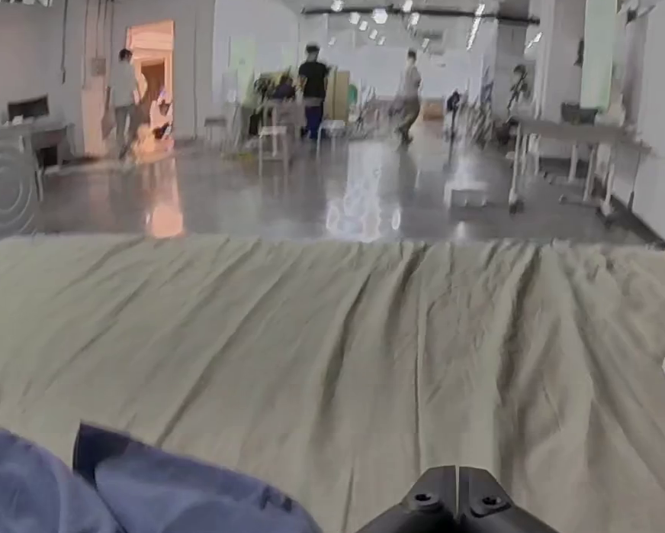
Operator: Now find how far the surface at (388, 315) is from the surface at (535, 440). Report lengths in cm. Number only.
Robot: 29.9
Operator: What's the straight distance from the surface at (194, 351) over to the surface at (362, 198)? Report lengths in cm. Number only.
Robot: 303.5
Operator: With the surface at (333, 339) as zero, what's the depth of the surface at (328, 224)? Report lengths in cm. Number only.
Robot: 232.5
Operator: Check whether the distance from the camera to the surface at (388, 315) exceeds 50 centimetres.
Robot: yep
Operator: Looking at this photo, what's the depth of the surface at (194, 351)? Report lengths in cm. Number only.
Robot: 56.1
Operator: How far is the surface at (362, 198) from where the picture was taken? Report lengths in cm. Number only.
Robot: 349.3
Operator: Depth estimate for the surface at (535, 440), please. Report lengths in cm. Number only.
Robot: 35.7
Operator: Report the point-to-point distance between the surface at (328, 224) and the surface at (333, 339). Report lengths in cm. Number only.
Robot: 235.5
